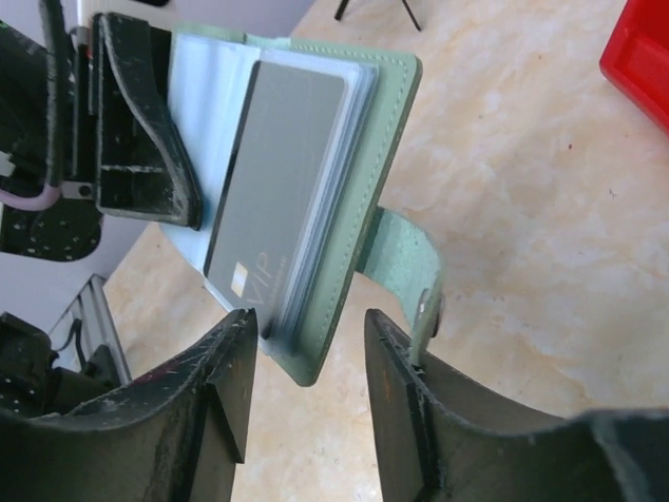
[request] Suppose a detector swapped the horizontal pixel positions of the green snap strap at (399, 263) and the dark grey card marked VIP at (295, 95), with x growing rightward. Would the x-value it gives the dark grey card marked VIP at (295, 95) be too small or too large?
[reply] too large
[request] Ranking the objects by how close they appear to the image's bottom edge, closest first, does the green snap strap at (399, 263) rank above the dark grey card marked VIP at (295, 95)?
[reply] yes
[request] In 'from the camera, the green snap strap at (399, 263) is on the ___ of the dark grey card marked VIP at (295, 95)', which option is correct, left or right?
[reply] right
